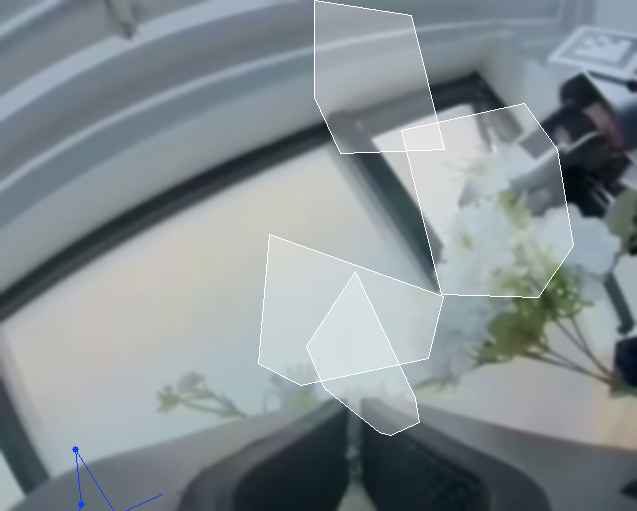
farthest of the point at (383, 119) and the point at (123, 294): the point at (383, 119)
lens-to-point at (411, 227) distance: 103.6 centimetres
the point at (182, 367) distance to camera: 90.9 centimetres
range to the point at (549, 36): 111.9 centimetres
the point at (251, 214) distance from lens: 105.4 centimetres
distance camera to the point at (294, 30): 85.7 centimetres
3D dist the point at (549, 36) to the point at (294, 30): 141.6 centimetres
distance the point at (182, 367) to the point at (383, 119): 117.8 centimetres
